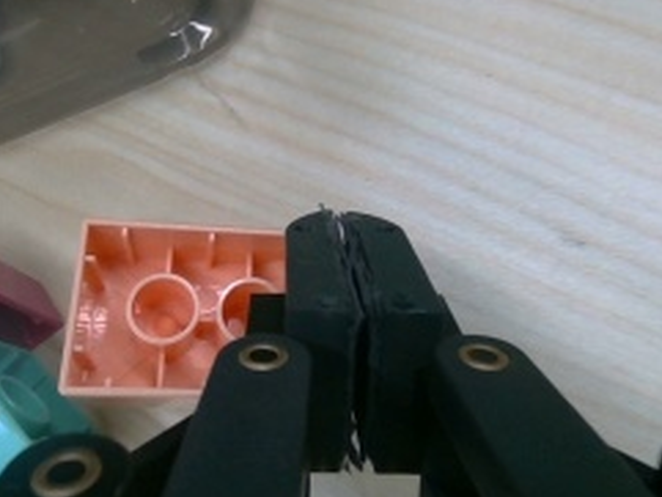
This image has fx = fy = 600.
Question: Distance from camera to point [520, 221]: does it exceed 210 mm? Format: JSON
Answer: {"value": false}

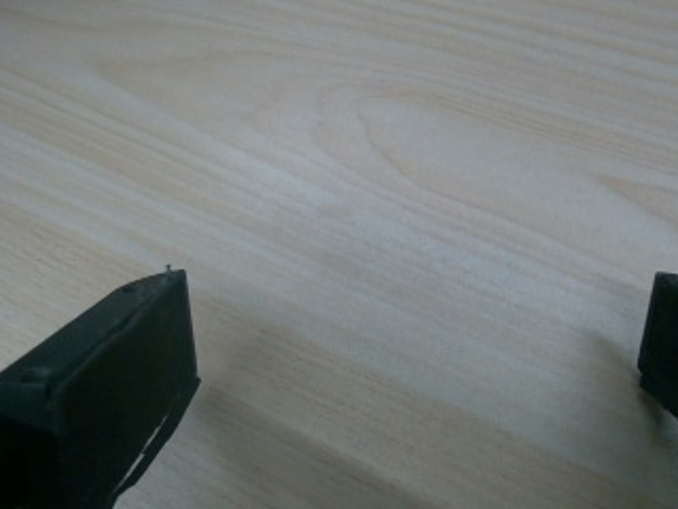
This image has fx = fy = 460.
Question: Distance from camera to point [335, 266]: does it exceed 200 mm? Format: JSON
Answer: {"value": false}

